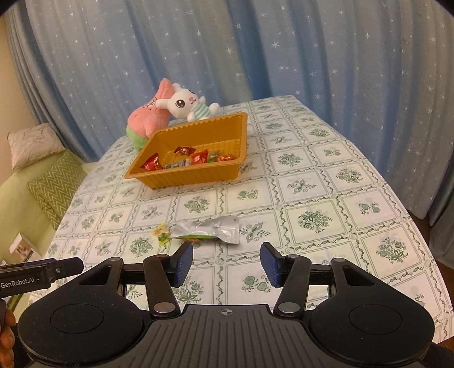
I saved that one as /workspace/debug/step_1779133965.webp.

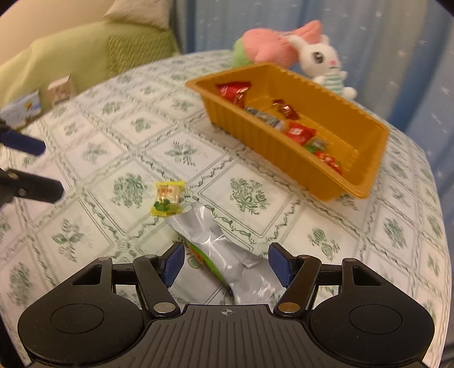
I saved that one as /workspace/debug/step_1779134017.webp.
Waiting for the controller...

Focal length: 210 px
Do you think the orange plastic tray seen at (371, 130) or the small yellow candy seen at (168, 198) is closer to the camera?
Of the orange plastic tray seen at (371, 130) and the small yellow candy seen at (168, 198), the shallower in depth is the small yellow candy.
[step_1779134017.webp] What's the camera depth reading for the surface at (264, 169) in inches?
Along the camera's viewing axis, the surface at (264, 169) is 10.3 inches out.
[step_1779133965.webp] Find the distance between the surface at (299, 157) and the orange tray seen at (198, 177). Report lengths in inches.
As the crow flies, the surface at (299, 157) to the orange tray seen at (198, 177) is 8.6 inches.
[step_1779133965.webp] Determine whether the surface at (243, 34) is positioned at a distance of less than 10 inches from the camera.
No.
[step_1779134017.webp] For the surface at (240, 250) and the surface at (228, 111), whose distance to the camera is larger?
Checking the surface at (240, 250) against the surface at (228, 111), the farther from the camera turns out to be the surface at (228, 111).
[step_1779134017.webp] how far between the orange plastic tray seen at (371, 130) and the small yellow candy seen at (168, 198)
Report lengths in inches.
The distance separating the orange plastic tray seen at (371, 130) and the small yellow candy seen at (168, 198) is roughly 12.9 inches.
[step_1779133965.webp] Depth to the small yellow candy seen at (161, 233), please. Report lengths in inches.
The small yellow candy seen at (161, 233) has a depth from the camera of 13.8 inches.
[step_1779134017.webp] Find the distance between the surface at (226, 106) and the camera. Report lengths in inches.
The depth of the surface at (226, 106) is 9.1 inches.
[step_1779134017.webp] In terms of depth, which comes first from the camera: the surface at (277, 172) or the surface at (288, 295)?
When the surface at (277, 172) and the surface at (288, 295) are compared by distance to the camera, the closer is the surface at (288, 295).
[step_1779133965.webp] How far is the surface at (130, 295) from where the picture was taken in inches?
From the lens, the surface at (130, 295) is about 11.1 inches away.
